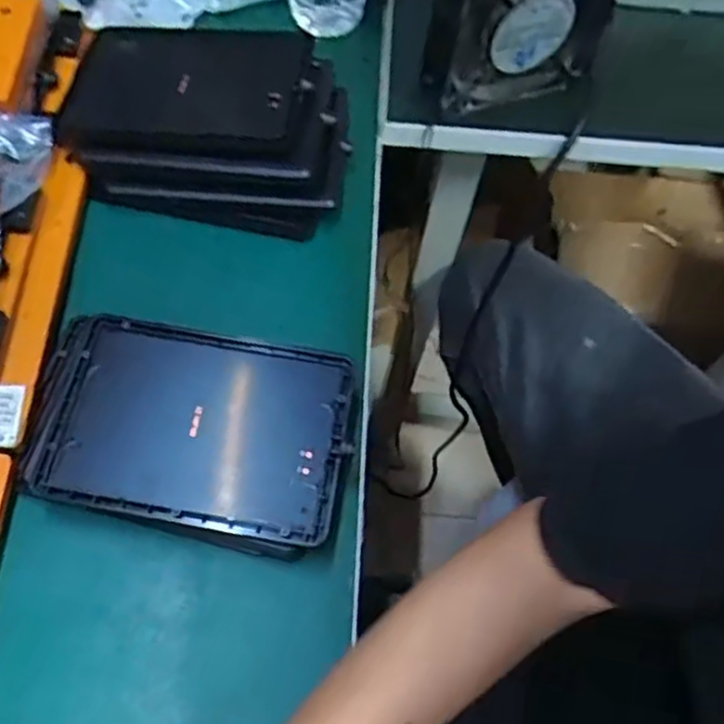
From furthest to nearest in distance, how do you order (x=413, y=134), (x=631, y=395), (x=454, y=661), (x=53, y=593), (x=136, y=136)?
(x=631, y=395) > (x=413, y=134) > (x=136, y=136) > (x=53, y=593) > (x=454, y=661)

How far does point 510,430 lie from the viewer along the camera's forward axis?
63.3cm

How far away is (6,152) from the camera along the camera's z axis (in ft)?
1.423

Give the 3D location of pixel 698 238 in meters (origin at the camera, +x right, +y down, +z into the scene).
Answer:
(0.529, -0.193, 1.171)

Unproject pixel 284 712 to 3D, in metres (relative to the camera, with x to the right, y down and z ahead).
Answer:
(-0.039, 0.179, 0.348)

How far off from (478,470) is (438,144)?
0.680m

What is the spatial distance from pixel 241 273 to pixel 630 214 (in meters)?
0.882

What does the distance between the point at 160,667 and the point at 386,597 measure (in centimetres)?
49.1

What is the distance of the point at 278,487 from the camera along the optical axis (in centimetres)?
38.6

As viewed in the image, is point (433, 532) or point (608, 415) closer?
point (608, 415)

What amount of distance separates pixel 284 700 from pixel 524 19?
43.9 cm

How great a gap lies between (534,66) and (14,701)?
0.518m

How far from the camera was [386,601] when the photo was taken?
0.809 metres

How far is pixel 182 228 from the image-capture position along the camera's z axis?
50.7cm

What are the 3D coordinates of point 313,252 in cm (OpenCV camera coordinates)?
(-3.5, -7.7, 51.0)

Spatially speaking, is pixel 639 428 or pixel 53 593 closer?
pixel 53 593

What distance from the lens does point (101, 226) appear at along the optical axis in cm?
51.2

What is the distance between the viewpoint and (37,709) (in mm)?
337

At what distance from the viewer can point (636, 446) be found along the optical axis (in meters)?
0.623

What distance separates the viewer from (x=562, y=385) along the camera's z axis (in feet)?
2.016

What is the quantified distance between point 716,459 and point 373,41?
45.5 centimetres

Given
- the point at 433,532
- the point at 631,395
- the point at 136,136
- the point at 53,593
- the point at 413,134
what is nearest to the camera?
the point at 53,593

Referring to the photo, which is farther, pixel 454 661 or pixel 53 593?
pixel 53 593
